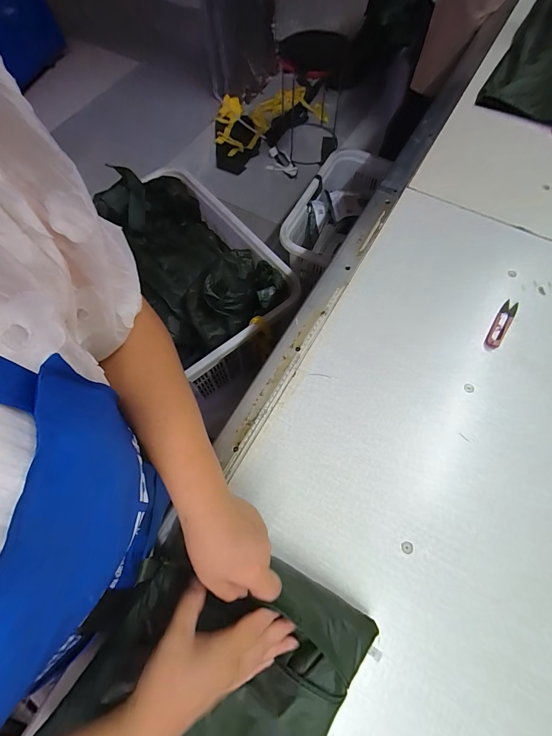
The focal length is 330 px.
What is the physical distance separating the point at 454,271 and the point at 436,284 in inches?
1.87

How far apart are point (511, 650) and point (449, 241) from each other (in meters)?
0.611

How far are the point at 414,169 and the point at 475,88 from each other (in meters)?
0.416

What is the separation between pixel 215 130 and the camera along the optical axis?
78.98 inches

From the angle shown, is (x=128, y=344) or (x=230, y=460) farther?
(x=230, y=460)

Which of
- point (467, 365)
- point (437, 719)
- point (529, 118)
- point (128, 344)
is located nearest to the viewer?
point (128, 344)

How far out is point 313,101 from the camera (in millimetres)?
2227

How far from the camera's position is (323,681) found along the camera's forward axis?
0.320 m

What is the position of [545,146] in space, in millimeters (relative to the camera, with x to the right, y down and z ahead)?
(597, -491, 724)

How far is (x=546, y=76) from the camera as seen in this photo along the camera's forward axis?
0.839m

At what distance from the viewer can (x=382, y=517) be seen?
0.428m

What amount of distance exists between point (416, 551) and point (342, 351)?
0.949 feet

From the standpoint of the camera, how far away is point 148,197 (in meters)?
1.261

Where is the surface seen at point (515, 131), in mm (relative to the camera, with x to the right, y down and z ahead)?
(543, -535, 741)

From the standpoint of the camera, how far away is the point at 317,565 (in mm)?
405

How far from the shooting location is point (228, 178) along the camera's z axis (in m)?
1.953

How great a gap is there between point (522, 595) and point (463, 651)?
0.099 m

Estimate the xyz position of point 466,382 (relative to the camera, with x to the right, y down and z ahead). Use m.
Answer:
(0.294, 0.022, 0.505)

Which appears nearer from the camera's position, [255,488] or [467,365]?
[255,488]

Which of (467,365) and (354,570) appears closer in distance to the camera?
(354,570)

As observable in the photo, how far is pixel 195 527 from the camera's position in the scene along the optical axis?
0.305 meters

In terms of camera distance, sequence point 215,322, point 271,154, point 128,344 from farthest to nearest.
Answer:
point 271,154, point 215,322, point 128,344

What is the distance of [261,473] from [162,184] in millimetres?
1258
